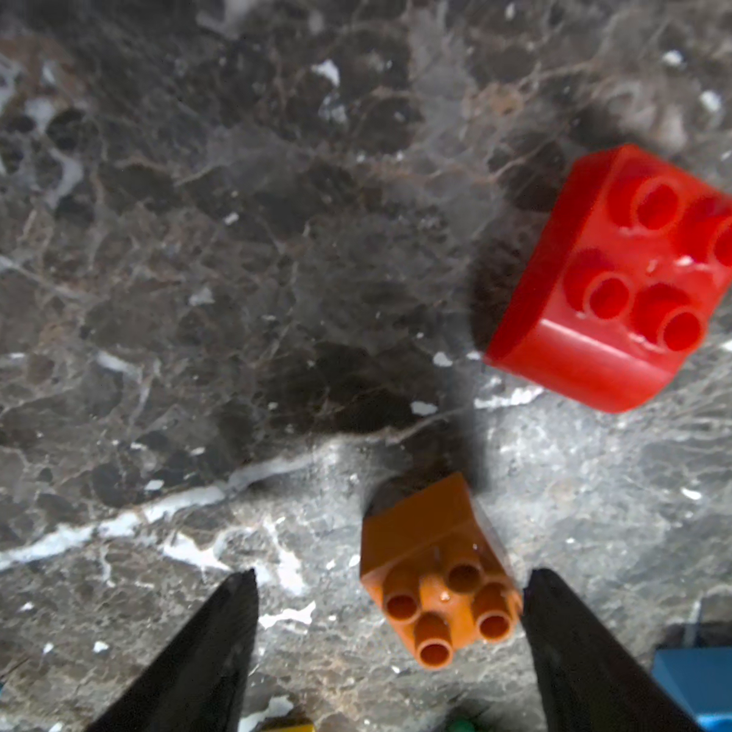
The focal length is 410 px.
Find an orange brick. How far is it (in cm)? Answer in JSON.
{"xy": [437, 581], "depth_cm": 9.7}
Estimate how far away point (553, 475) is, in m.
0.113
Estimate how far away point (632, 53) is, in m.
0.084
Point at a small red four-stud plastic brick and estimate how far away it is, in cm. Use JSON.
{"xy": [648, 242], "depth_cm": 7.7}
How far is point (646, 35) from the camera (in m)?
0.083
